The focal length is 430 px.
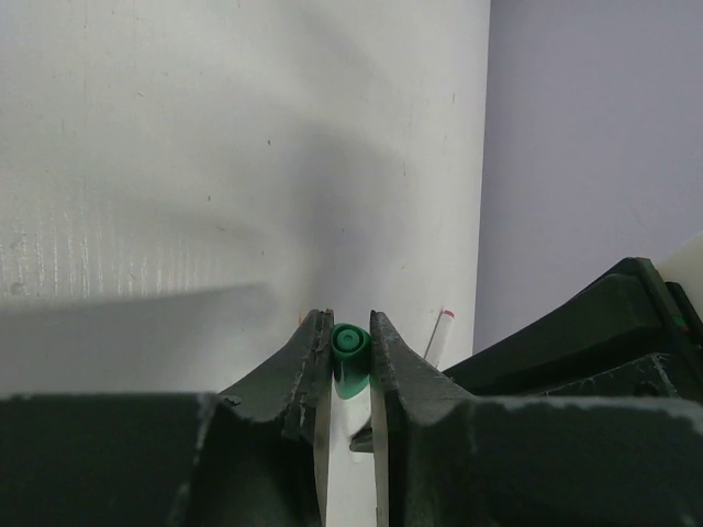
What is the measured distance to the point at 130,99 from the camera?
110 mm

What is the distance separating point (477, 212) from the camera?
0.53 m

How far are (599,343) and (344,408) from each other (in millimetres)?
134

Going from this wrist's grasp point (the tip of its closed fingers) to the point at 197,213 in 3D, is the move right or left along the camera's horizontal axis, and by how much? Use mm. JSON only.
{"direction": "left", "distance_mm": 48}

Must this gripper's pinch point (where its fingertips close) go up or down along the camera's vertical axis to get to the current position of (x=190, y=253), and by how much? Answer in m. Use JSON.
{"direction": "up", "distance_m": 0.023}

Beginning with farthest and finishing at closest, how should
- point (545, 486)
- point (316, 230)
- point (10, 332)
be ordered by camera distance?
1. point (316, 230)
2. point (10, 332)
3. point (545, 486)

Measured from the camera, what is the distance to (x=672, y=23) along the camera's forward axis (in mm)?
493

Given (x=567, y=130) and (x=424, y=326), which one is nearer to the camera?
(x=424, y=326)

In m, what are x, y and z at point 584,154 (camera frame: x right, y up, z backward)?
(0.293, 0.143, -0.538)

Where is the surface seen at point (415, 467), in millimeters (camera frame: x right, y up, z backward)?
(8, -24, -51)

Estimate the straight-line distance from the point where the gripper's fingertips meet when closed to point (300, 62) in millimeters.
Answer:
109

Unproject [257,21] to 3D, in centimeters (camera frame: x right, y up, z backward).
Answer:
(-3.3, 8.7, -15.1)

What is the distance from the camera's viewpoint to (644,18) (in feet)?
1.66

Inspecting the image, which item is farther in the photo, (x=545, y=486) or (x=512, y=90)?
(x=512, y=90)

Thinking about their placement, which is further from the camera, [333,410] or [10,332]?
[333,410]

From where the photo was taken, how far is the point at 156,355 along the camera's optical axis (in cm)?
12.2

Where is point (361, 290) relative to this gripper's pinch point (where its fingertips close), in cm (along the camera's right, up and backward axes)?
(0.6, 0.5, -9.5)

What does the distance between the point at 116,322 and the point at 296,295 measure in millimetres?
83

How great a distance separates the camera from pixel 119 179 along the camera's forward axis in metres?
0.11

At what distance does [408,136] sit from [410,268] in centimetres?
9.3

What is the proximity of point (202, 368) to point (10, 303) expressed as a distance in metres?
0.06

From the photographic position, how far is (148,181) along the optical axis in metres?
0.12

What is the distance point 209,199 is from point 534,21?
588mm

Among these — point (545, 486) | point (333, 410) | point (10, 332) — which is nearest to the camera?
point (545, 486)

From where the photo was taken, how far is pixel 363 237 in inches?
9.50

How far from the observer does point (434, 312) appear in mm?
383

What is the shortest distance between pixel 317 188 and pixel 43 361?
0.417 ft
